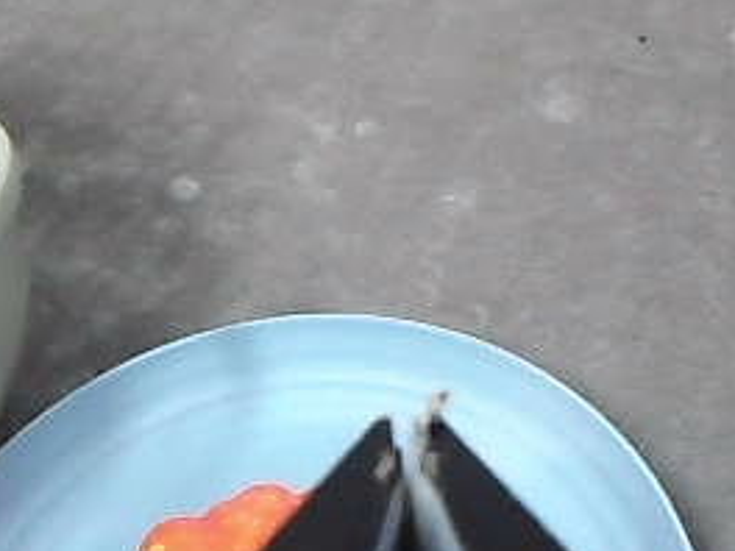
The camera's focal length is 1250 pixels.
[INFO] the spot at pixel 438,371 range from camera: 37 cm
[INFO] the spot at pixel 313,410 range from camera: 38 cm
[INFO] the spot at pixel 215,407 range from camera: 38 cm
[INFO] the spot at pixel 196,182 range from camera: 46 cm
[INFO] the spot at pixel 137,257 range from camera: 44 cm
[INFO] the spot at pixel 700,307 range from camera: 40 cm
